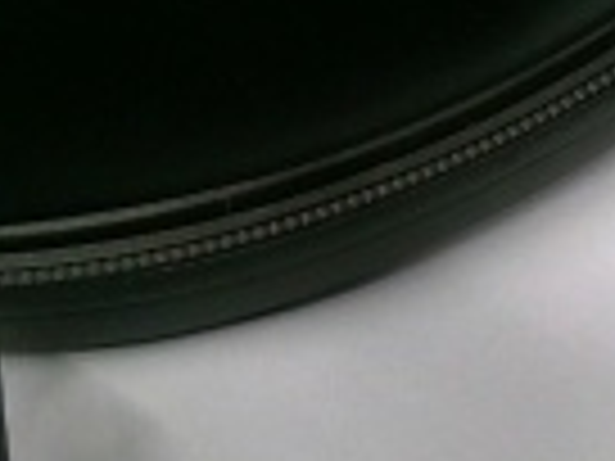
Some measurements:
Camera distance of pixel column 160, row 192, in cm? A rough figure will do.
Approximately 10 cm
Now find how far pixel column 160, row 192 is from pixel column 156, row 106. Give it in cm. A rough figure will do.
Approximately 1 cm
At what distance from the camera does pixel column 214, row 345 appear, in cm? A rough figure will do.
Approximately 11 cm
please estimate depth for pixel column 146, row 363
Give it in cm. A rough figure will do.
Approximately 11 cm
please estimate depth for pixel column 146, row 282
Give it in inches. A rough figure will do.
Approximately 4 in
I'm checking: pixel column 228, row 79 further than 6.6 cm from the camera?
Yes
